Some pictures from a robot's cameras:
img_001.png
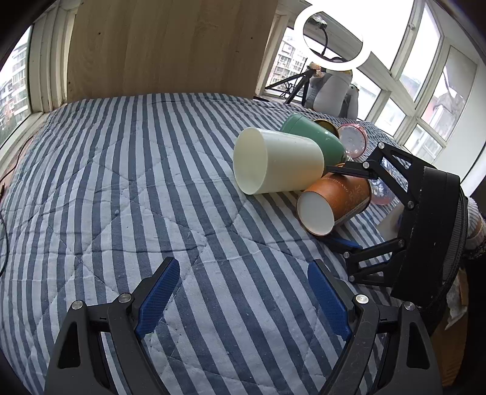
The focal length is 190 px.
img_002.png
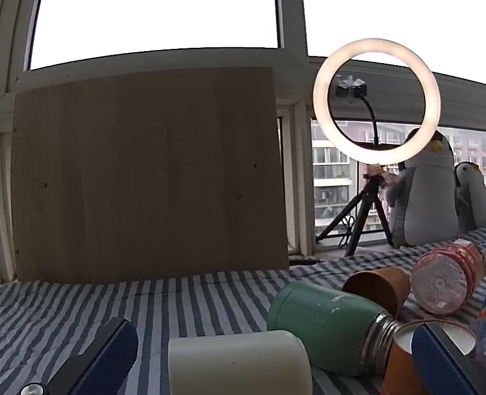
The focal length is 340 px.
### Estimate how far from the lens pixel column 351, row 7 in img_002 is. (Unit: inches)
29.2 in

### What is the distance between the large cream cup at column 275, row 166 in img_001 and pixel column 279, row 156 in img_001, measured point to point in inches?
0.4 in

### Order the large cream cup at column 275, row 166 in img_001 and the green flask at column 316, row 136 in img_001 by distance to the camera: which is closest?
the large cream cup

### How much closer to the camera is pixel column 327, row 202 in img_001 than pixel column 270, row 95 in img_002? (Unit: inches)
18.6 in

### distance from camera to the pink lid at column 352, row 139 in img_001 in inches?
14.4 in

